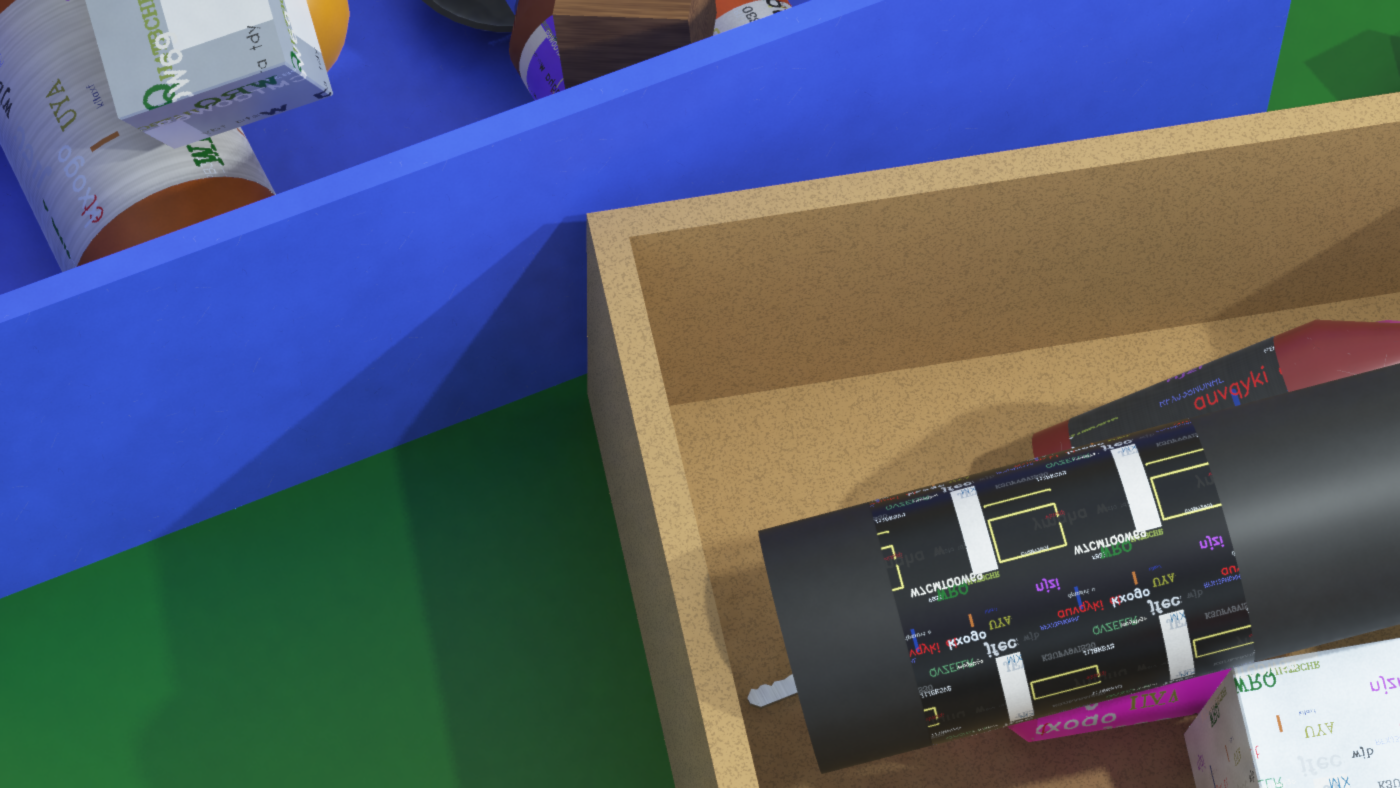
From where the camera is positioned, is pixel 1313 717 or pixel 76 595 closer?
pixel 1313 717

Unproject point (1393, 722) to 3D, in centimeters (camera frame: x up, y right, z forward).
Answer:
(-11.5, 24.2, 141.2)

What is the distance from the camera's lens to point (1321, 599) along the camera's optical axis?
137.5 centimetres

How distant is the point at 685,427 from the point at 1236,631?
29.3 centimetres

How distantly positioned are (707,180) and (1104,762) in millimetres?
266

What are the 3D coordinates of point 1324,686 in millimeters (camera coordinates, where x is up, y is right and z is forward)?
(-102, 218, 1414)

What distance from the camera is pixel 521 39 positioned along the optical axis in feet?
5.35

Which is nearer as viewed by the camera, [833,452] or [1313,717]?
[1313,717]

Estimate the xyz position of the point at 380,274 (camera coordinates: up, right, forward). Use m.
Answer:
(0.044, -0.118, 1.492)

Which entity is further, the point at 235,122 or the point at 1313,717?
the point at 235,122

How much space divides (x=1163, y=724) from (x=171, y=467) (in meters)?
0.39

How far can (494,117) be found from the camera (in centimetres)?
146.6

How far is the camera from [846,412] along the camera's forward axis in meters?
1.60

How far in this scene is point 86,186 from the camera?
155.5 centimetres

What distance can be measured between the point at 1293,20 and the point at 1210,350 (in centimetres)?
18.0

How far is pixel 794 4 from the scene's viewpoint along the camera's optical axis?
67.51 inches

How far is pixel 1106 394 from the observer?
5.268ft

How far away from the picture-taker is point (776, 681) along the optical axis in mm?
1527

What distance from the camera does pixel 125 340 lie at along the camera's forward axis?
1.45 meters

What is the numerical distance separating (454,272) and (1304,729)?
1.177 ft

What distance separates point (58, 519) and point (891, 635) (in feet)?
1.13
